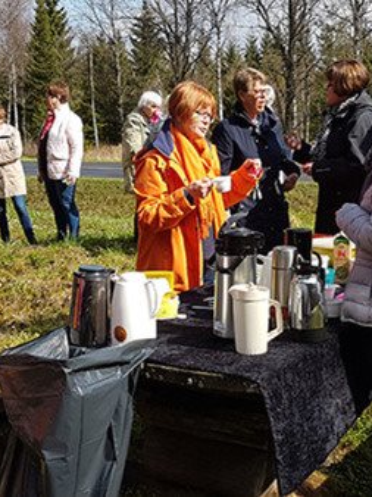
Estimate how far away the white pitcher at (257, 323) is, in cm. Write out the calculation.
Edges: (254, 284), (254, 356)
Real span across the view ≈ 24.4 cm
Span in pixels = 356 - 284 = 72 px
Focal length ≈ 670 px
Distance from the camera = focal length × real span / span in pixels = 670 × 24.4 / 72 = 227.1 cm
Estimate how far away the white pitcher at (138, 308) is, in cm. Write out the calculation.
Edges: (137, 271), (132, 341)
Real span across the view ≈ 24.9 cm
Span in pixels = √((137 - 132)² + (341 - 271)²) = 70 px
Distance from the camera = focal length × real span / span in pixels = 670 × 24.9 / 70 = 238.3 cm
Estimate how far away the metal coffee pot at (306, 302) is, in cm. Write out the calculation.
Edges: (306, 263), (305, 341)
Real span across the view ≈ 29.0 cm
Span in pixels = √((306 - 305)² + (341 - 263)²) = 78 px
Distance from the camera = focal length × real span / span in pixels = 670 × 29.0 / 78 = 249.1 cm
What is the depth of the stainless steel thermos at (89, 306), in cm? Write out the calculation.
Edges: (93, 265), (88, 347)
Real span across the view ≈ 30.1 cm
Span in pixels = √((93 - 88)² + (347 - 265)²) = 82 px
Distance from the camera = focal length × real span / span in pixels = 670 × 30.1 / 82 = 245.9 cm
